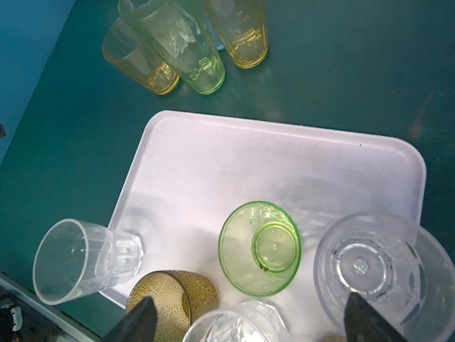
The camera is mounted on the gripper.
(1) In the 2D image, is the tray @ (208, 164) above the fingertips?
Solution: yes
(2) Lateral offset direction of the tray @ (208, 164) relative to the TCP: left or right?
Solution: left
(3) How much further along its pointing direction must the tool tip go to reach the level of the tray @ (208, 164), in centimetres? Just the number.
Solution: 23.5
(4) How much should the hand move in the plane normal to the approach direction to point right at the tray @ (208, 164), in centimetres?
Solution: left: 5.2, down: 3.6
